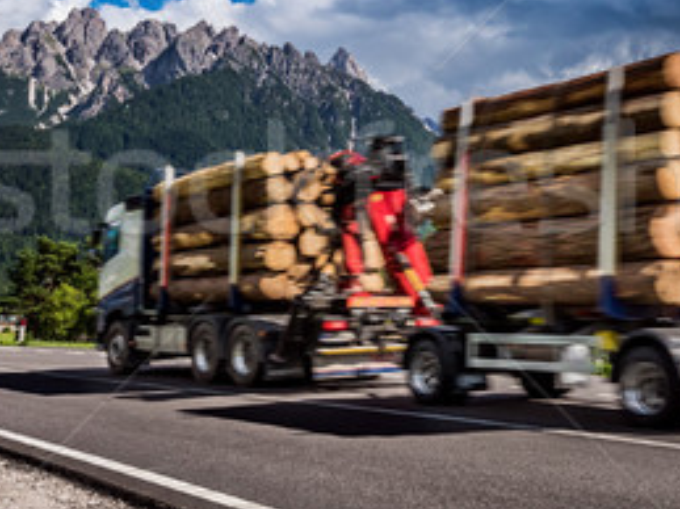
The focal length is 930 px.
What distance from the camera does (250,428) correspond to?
9355mm

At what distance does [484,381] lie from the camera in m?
11.6

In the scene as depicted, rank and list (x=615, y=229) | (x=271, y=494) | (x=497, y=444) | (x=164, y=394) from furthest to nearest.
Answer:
1. (x=164, y=394)
2. (x=615, y=229)
3. (x=497, y=444)
4. (x=271, y=494)

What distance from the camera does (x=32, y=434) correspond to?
30.1 ft

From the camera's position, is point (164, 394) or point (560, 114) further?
point (164, 394)

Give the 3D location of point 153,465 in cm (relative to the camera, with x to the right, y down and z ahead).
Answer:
(-145, 163, 735)

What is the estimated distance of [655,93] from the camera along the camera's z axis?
951 cm

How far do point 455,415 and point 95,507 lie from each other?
5.10 m

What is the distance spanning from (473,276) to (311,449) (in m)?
4.11

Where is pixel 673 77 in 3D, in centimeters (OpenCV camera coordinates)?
(338, -180, 935)

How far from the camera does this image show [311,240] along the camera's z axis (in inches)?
576

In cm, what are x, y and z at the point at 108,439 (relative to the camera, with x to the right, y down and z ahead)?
(-214, 171, 874)

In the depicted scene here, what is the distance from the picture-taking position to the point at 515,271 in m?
10.9

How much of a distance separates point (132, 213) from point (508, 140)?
8.89 m

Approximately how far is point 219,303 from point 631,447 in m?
8.91

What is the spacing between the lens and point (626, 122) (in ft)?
31.8

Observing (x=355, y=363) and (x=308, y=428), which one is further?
(x=355, y=363)

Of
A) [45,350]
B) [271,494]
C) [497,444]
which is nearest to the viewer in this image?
[271,494]

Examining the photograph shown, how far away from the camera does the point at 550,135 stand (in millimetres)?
10512

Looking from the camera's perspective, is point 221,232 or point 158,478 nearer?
point 158,478

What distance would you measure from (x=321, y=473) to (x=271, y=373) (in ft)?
23.5

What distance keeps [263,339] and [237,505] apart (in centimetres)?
814

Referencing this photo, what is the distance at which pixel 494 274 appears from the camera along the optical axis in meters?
11.2
